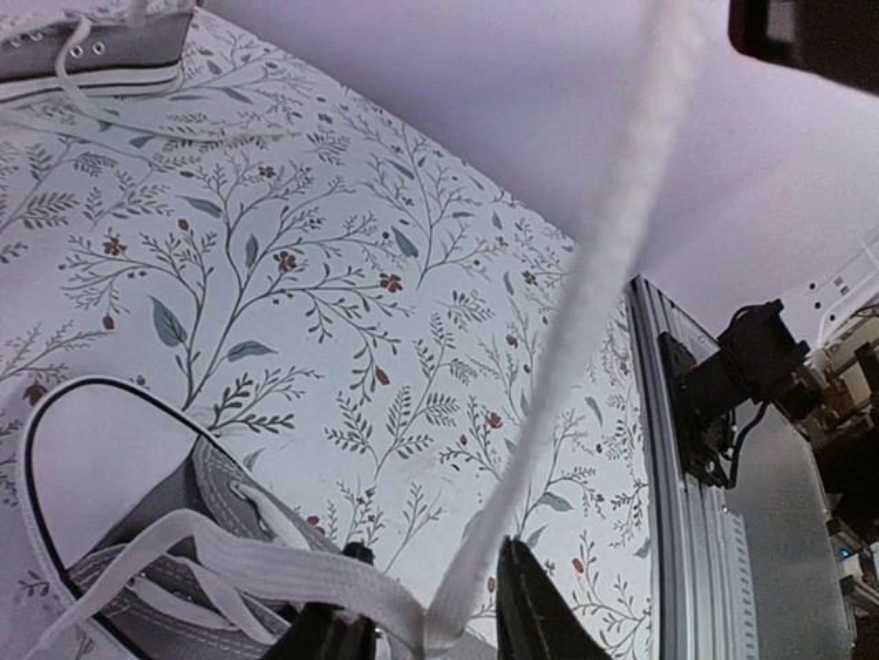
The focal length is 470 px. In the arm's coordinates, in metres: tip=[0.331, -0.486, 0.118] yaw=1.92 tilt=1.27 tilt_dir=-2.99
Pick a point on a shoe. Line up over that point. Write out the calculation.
Shoe: at (89, 54)
Going straight down, the gripper lands at: (296, 612)
Error right in the image ≈ -0.246 m
Error up in the image ≈ 0.271 m
Image right, in the arm's axes = (cos(yaw), sin(yaw)) = (cos(1.92), sin(1.92)) = (-0.342, 0.940)
Image up, in the arm's axes = (-sin(yaw), cos(yaw)) = (-0.940, -0.342)
Move = error right × image right + error up × image up = -0.246 × (-0.342, 0.940) + 0.271 × (-0.940, -0.342) = (-0.171, -0.324) m
Goal = tip + move = (0.331, -0.486) + (-0.171, -0.324) = (0.160, -0.810) m
Distance to move = √((-0.171)² + (-0.324)²) = 0.366 m
Lined up to begin with (within 0.02 m)? 0.366 ≥ 0.02, so no
